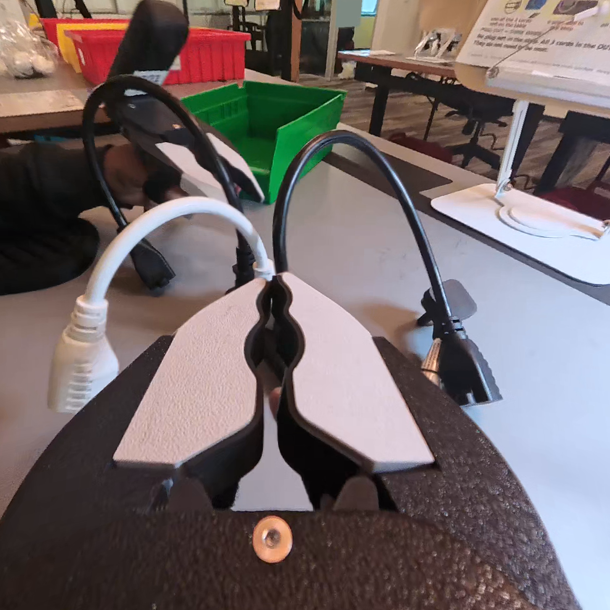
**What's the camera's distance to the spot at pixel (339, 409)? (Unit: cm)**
7.4

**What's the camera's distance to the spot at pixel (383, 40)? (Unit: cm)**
457.8

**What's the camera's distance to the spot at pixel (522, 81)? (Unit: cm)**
37.3

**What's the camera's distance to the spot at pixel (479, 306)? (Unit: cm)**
34.0

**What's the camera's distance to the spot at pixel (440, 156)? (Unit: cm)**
208.6

